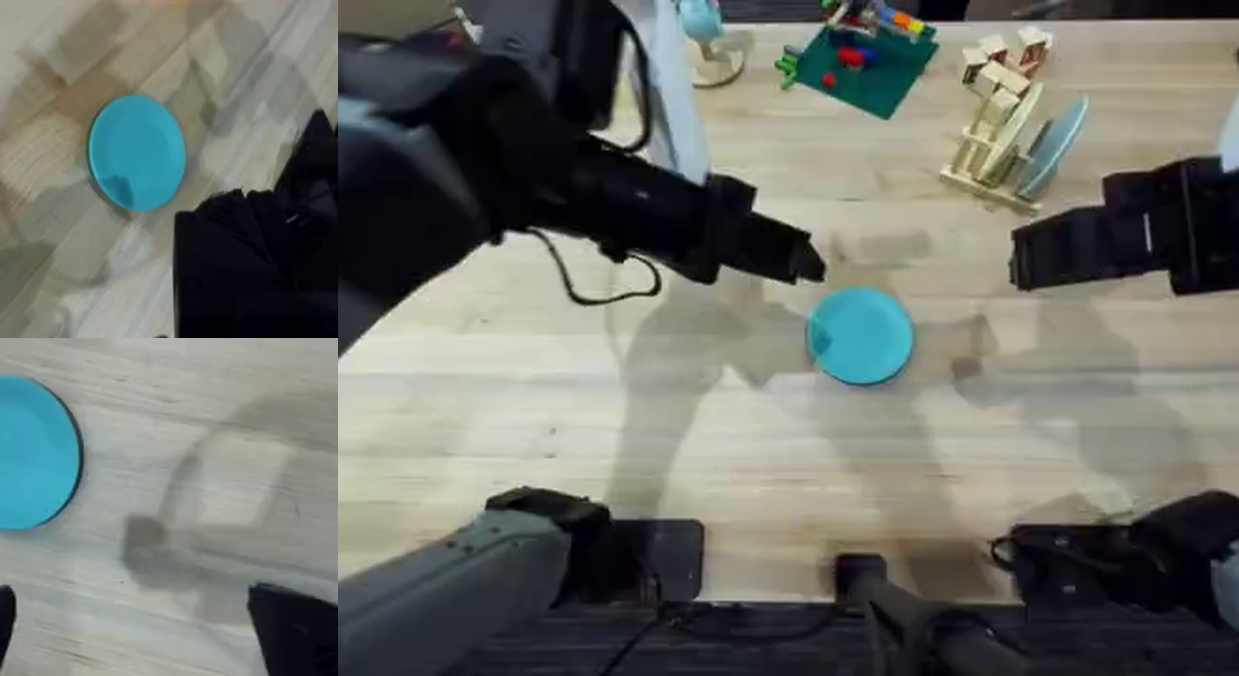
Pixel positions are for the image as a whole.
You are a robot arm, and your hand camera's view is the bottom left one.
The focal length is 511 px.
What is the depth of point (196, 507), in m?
0.378
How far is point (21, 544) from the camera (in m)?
0.411
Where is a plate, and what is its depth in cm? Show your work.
Pixel: (8, 453)
Edge pixels: (9, 376), (9, 528)
Size in pixels = 528 - 376 = 152 px
Actual size ~ 11.3 cm
Depth = focal length * actual size / size in pixels = 511 * 11.3 / 152 = 38.0 cm
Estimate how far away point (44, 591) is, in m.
0.418
